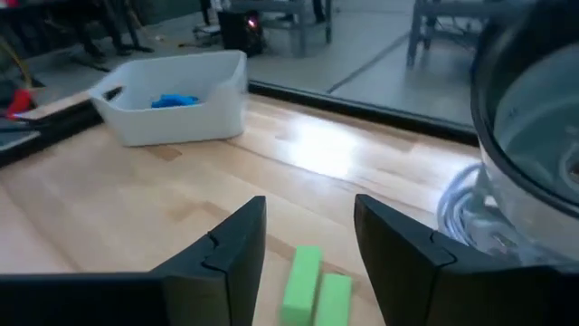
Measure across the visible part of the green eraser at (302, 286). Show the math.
Actual size ≈ 2.0 cm
Opposite edges: (287, 284), (316, 288)
Apparent size = √((316 - 287)² + (288 - 284)²) = 29 px
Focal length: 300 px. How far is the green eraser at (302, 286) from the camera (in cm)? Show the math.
Depth = focal length · actual size / apparent size = 300 · 2.0 / 29 = 20.7 cm
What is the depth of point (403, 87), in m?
2.417
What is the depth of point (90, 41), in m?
3.682
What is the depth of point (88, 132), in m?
0.458
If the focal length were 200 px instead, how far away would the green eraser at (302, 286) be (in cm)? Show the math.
Depth = focal length · actual size / apparent size = 200 · 2.0 / 29 = 13.8 cm
